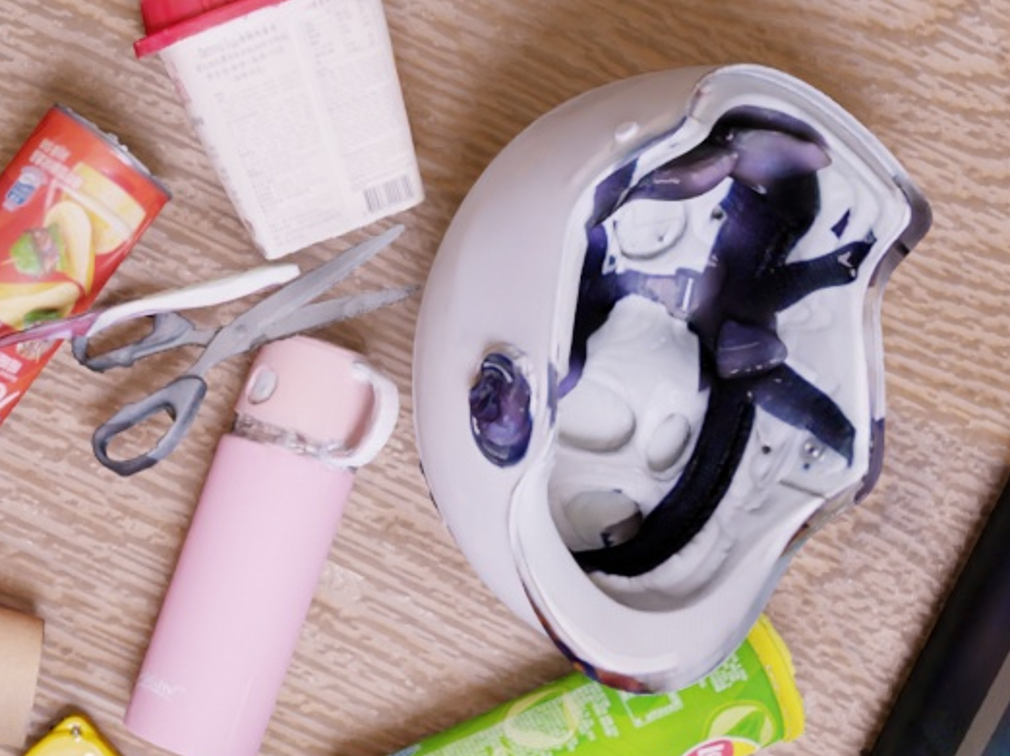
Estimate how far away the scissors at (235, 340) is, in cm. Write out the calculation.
Opposite edges: (73, 351), (401, 233)
Actual size parallel to the image plane ≈ 15.7 cm
Size in pixels = √((401 - 73)² + (351 - 233)²) = 349 px
Focal length ≈ 1780 px
Distance from the camera = focal length · actual size / size in pixels = 1780 · 15.7 / 349 = 80.1 cm
